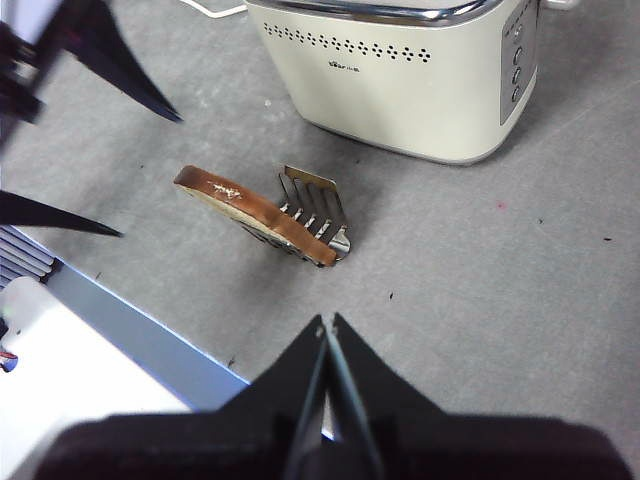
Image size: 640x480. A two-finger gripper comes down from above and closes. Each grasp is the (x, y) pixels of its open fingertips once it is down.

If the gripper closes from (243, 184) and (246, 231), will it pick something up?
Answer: Yes

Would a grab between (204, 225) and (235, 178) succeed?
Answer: Yes

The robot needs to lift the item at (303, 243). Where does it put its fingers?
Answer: [[234, 234], [241, 182]]

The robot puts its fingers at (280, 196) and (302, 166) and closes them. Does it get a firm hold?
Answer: Yes

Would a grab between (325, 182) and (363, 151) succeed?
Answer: No

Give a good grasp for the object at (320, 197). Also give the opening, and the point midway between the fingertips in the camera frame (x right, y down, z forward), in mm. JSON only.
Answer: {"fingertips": [[283, 202], [330, 171]], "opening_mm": 58, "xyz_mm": [-21, -52, 458]}

